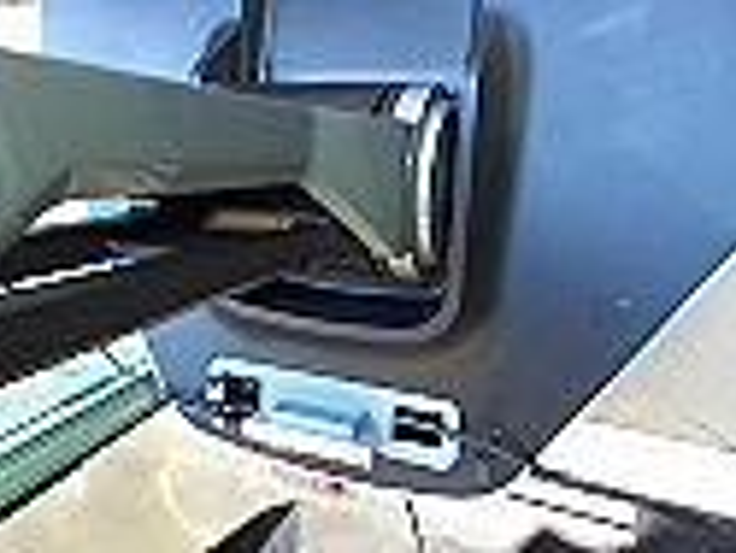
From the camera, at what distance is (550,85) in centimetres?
34.7

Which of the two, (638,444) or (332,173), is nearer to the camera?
(332,173)

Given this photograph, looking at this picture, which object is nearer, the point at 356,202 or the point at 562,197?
the point at 356,202

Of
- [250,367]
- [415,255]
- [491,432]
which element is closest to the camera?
[415,255]

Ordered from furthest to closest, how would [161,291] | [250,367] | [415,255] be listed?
1. [250,367]
2. [415,255]
3. [161,291]

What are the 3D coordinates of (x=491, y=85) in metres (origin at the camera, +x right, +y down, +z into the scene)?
(0.083, -0.129, 0.353)

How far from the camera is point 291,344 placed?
0.446 metres

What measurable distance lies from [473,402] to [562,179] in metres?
0.172

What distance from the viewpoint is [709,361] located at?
0.606m

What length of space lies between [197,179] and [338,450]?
29.8 cm

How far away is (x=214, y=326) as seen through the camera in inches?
18.74

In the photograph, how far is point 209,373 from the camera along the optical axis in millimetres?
485

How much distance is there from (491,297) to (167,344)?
30.4 cm

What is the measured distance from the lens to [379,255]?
1.022 ft

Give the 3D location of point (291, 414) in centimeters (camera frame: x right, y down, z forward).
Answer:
(-6.2, 11.3, 43.8)

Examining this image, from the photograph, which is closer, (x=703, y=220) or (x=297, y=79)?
(x=703, y=220)

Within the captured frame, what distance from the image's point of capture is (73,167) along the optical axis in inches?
5.06

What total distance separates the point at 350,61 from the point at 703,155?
267 millimetres

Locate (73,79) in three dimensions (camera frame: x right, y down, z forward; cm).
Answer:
(-6.8, -4.6, 12.6)

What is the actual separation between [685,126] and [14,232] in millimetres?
358

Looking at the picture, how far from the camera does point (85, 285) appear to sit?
15.9cm

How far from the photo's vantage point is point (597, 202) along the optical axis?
346mm

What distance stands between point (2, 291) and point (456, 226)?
0.249 metres
